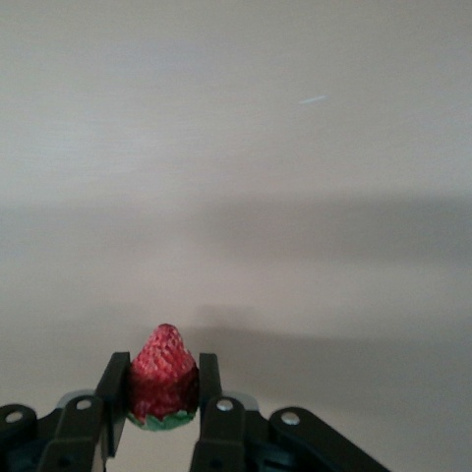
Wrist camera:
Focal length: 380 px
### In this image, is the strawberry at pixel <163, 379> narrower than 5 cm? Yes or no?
Yes

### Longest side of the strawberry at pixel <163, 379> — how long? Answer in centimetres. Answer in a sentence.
At full length, the strawberry at pixel <163, 379> measures close to 3.7 cm.

